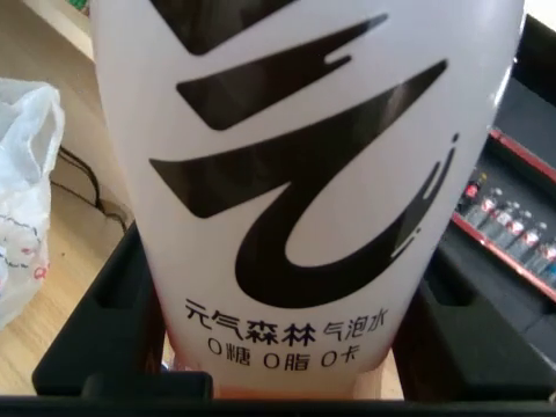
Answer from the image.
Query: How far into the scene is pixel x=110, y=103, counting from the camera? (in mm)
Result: Around 58 millimeters.
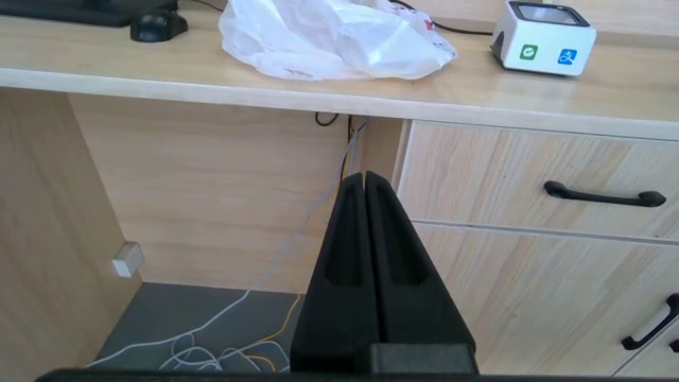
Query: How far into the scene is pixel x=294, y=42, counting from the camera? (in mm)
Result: Around 340 millimeters.
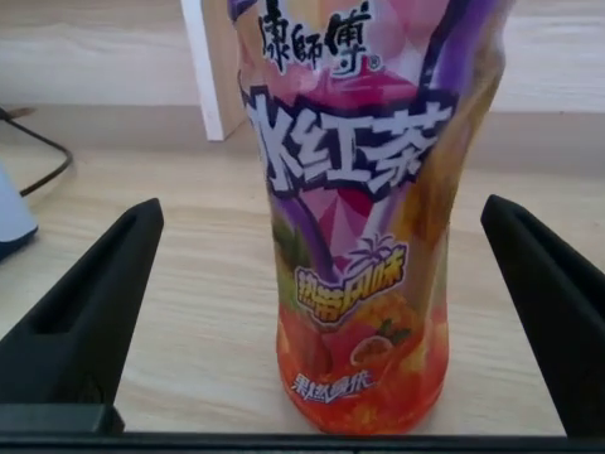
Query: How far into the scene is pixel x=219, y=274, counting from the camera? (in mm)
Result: Around 231 millimeters.
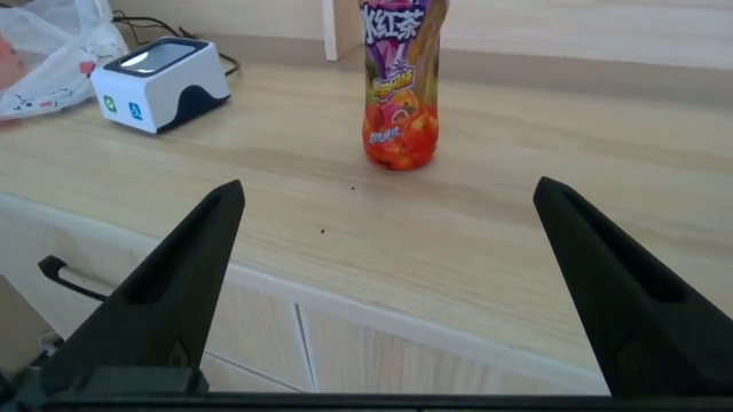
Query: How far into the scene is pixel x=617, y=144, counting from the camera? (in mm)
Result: Around 332 millimeters.
